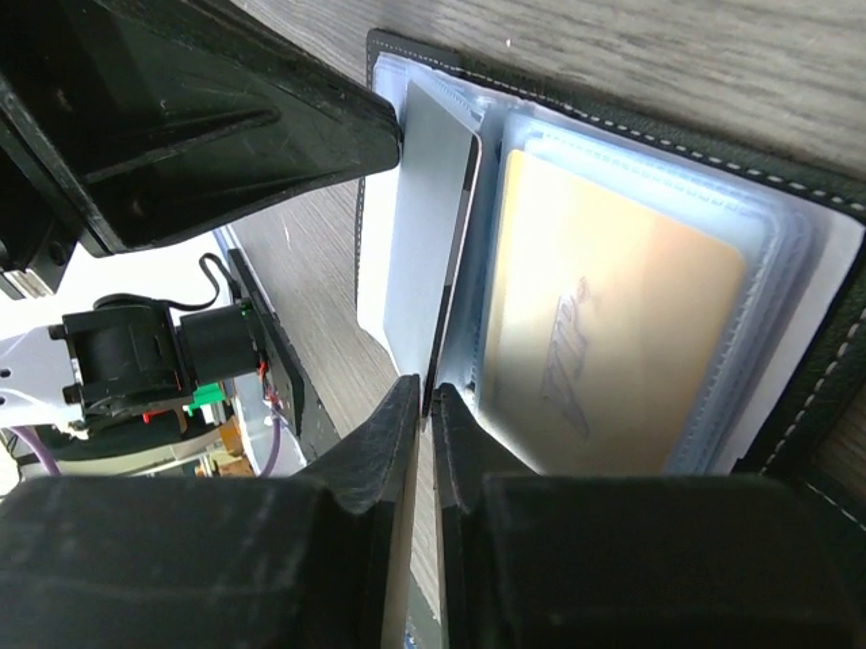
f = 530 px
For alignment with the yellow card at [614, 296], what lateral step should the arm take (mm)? 34mm right
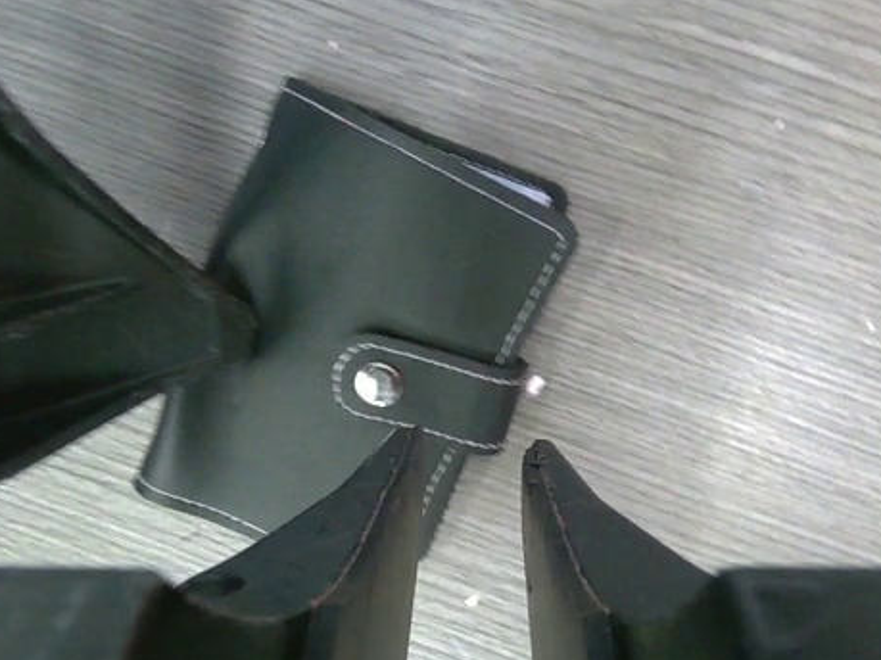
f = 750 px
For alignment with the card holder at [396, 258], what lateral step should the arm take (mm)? 17mm left
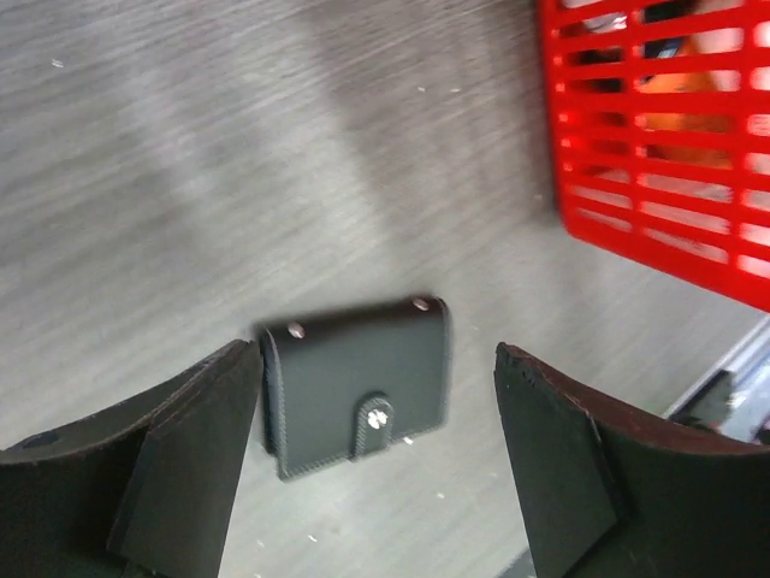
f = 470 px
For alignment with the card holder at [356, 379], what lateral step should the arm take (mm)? 12mm left
